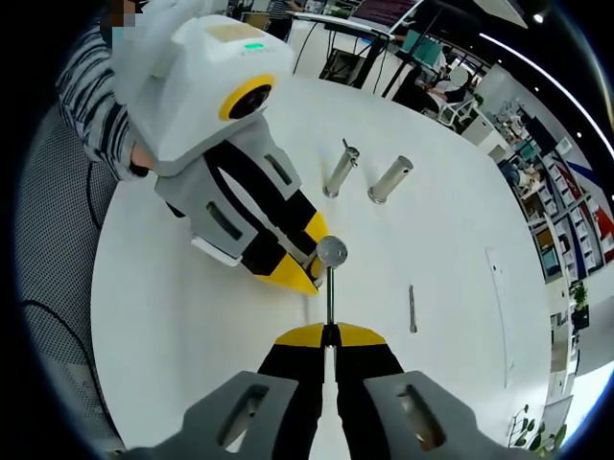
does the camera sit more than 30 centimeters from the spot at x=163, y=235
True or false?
False

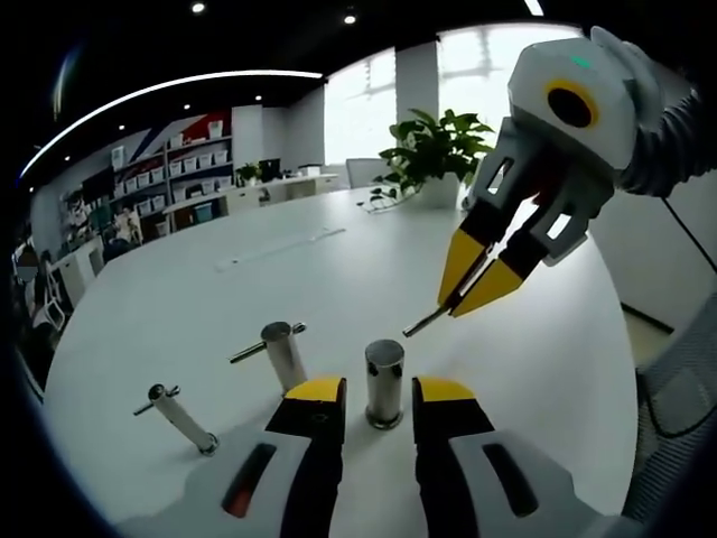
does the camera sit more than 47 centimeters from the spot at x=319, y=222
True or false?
True

